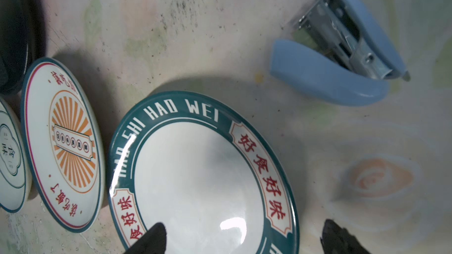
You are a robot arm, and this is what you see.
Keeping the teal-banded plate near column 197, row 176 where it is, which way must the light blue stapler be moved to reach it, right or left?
Left.

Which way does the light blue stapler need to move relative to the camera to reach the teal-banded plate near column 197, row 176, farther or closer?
Farther.

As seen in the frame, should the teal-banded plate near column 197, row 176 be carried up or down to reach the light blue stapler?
Up.

